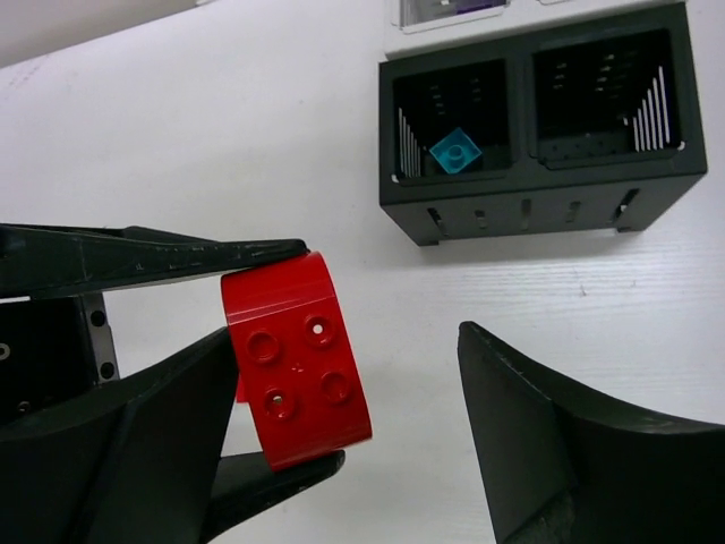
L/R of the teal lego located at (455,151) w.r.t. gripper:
right
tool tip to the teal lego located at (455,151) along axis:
0.242 metres
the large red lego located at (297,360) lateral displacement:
left: 0.014 metres
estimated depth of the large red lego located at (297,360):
0.125 metres
